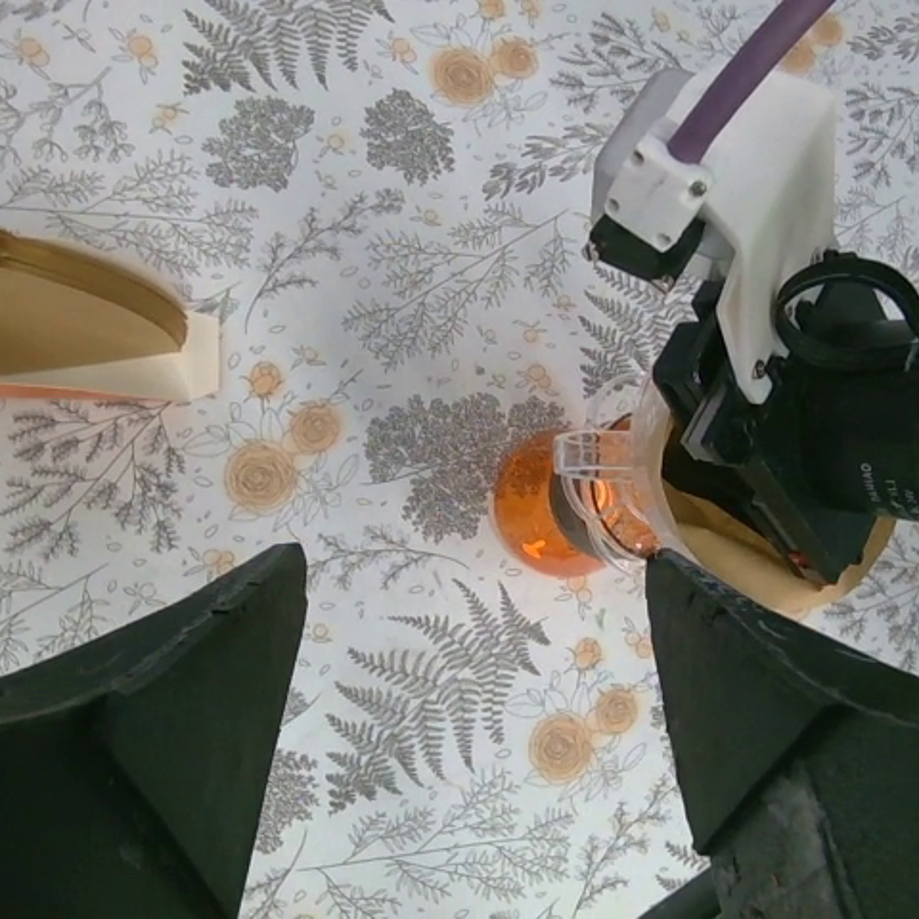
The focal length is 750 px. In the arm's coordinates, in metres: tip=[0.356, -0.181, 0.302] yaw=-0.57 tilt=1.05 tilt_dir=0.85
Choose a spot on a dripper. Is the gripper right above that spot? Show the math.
Dripper: pixel (560, 506)
Spot straight below the gripper: (344, 579)
Gap right in the image ≈ 0.097 m
Gap up in the image ≈ 0.037 m
Image right, in the arm's axes = (cos(yaw), sin(yaw)) = (cos(-0.57), sin(-0.57)) = (0.842, -0.540)
Image up, in the arm's axes = (-sin(yaw), cos(yaw)) = (0.540, 0.842)
Move = gap right · image right + gap up · image up = 0.097 · (0.842, -0.540) + 0.037 · (0.540, 0.842) = (0.102, -0.021) m
Target = tip + move = (0.356, -0.181) + (0.102, -0.021) = (0.458, -0.202) m
Distance to move = √(0.102² + (-0.021)²) = 0.104 m
Lined up (within 0.02 m)? 0.104 ≥ 0.02, so no
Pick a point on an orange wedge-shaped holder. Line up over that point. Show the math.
Orange wedge-shaped holder: pixel (22, 316)
Spot straight below the gripper: (344, 579)
Gap right in the image ≈ -0.159 m
Gap up in the image ≈ 0.116 m
Image right, in the arm's axes = (cos(yaw), sin(yaw)) = (cos(-0.57), sin(-0.57)) = (0.842, -0.540)
Image up, in the arm's axes = (-sin(yaw), cos(yaw)) = (0.540, 0.842)
Move = gap right · image right + gap up · image up = -0.159 · (0.842, -0.540) + 0.116 · (0.540, 0.842) = (-0.071, 0.184) m
Target = tip + move = (0.356, -0.181) + (-0.071, 0.184) = (0.285, 0.003) m
Distance to move = √((-0.071)² + 0.184²) = 0.197 m
Lined up to begin with (within 0.02 m)? 0.197 ≥ 0.02, so no
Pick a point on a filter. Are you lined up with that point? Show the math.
Filter: pixel (766, 567)
Spot straight below the gripper: (344, 579)
Gap right in the image ≈ 0.125 m
Gap up in the image ≈ 0.004 m
Image right, in the arm's axes = (cos(yaw), sin(yaw)) = (cos(-0.57), sin(-0.57)) = (0.842, -0.540)
Image up, in the arm's axes = (-sin(yaw), cos(yaw)) = (0.540, 0.842)
Move = gap right · image right + gap up · image up = 0.125 · (0.842, -0.540) + 0.004 · (0.540, 0.842) = (0.107, -0.064) m
Target = tip + move = (0.356, -0.181) + (0.107, -0.064) = (0.463, -0.245) m
Distance to move = √(0.107² + (-0.064)²) = 0.125 m
Lined up (within 0.02 m)? 0.125 ≥ 0.02, so no
